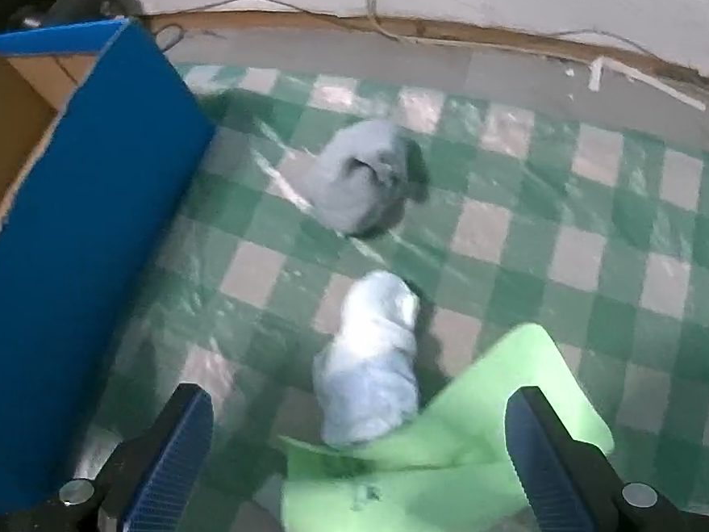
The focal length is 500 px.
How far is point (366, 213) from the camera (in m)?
0.271
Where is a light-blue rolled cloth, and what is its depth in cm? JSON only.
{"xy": [372, 366], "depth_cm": 22.2}
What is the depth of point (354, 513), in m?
0.187
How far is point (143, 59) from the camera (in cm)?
24.5
